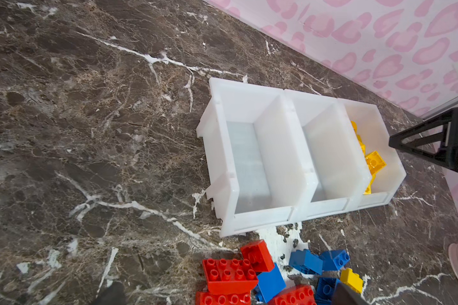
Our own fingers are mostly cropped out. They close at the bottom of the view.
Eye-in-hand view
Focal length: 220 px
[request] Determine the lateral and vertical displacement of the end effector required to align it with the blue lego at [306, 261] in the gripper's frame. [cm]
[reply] Shift 10.7 cm right and 14.8 cm down.
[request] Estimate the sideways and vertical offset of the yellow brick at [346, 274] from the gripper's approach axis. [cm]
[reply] Shift 18.9 cm right and 20.2 cm down.
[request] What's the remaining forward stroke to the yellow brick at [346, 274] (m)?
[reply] Estimated 0.173 m.
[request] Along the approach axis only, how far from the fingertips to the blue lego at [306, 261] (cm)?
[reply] Approximately 14.9 cm.
